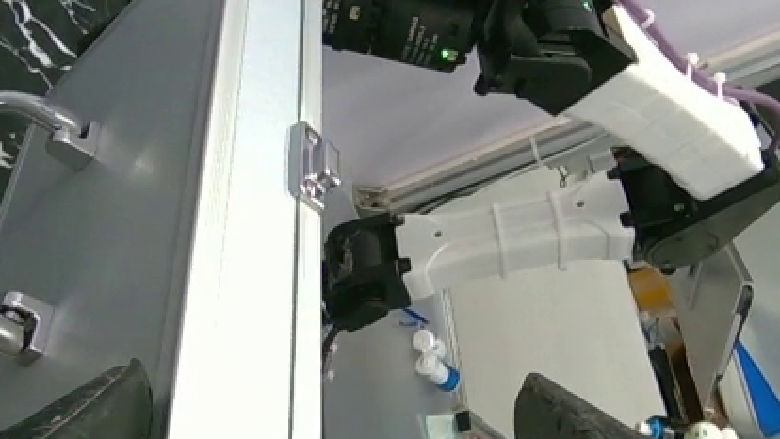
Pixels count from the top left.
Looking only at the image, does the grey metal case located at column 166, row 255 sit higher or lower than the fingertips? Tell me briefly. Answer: The grey metal case located at column 166, row 255 is higher in the image.
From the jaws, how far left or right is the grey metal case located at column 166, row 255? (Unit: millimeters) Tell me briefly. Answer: Approximately 41 millimetres left.
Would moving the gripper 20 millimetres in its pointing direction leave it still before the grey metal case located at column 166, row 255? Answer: Yes
